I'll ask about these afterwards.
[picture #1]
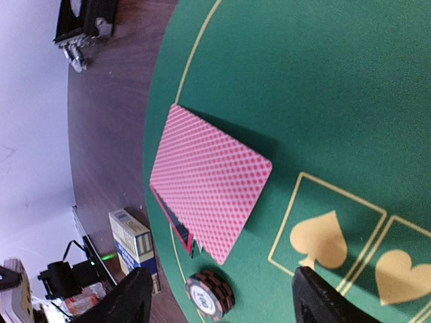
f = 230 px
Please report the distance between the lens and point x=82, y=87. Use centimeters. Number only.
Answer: 31.6
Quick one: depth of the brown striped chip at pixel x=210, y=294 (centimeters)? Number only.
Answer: 13.9
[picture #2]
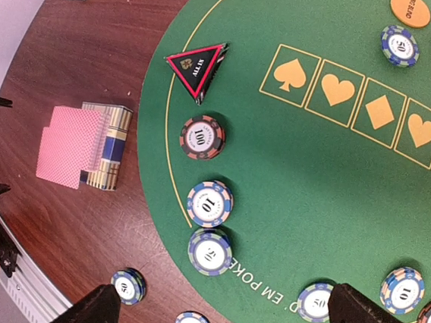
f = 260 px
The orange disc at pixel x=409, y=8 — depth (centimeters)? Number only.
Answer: 18.7
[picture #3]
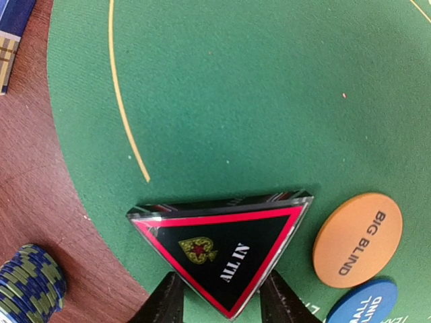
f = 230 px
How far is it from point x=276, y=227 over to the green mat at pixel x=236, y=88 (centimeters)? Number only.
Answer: 5.1
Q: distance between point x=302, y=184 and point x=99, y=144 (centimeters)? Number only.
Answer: 8.2
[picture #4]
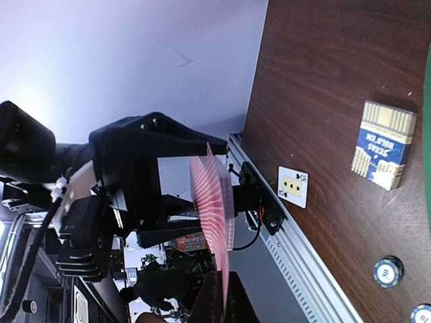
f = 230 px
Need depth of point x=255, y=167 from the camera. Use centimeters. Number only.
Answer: 54.5
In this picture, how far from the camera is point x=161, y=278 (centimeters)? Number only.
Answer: 256.0
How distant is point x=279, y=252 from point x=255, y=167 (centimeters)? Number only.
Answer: 20.8
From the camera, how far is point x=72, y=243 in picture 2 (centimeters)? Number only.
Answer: 28.4
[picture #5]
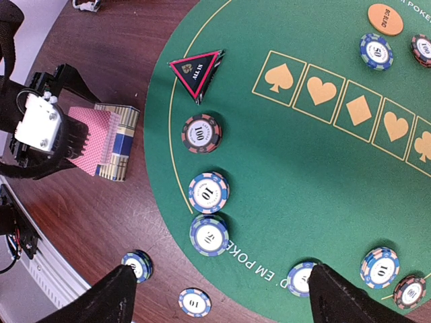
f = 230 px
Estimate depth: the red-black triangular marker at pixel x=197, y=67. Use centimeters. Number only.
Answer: 23.9
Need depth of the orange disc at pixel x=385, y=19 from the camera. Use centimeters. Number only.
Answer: 18.9
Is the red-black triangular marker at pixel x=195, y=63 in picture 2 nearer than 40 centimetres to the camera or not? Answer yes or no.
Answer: Yes.
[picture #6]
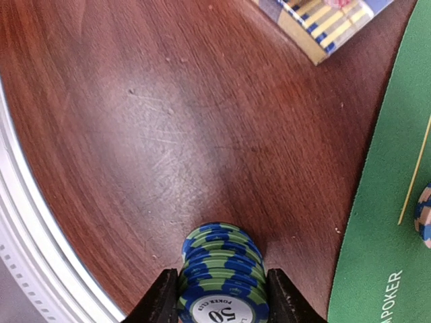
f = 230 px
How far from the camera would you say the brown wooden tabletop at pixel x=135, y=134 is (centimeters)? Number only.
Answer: 10.9
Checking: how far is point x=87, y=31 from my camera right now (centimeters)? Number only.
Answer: 10.2
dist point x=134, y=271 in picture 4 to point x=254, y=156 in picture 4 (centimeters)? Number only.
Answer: 338.6
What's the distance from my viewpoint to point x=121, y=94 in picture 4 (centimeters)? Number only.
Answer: 51.3
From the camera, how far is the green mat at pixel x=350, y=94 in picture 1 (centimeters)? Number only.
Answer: 7.6
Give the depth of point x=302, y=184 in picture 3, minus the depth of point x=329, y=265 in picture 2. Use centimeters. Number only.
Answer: -11.3
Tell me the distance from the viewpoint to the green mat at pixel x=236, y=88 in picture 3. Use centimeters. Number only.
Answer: 7.9
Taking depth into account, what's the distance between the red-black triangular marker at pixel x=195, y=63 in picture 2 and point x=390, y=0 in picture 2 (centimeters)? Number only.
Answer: 23.0
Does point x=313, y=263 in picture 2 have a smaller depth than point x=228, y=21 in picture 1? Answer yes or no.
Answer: No.
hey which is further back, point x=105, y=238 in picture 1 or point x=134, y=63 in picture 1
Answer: point x=105, y=238 in picture 1
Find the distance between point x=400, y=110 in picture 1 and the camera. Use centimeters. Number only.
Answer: 6.4
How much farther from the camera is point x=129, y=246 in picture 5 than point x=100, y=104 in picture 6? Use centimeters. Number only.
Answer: 15.1
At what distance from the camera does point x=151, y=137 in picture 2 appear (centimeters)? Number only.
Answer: 26.0
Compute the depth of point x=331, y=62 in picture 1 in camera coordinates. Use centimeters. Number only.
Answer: 7.8
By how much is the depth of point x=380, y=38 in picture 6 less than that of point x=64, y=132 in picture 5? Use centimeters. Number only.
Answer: 7.7
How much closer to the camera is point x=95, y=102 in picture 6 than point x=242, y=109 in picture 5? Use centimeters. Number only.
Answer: 12.4
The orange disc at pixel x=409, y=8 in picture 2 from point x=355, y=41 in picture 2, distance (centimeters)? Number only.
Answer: 8.8
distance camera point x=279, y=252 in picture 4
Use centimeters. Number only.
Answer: 45.4
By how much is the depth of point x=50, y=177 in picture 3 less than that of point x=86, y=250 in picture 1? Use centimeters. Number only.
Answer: 40.5
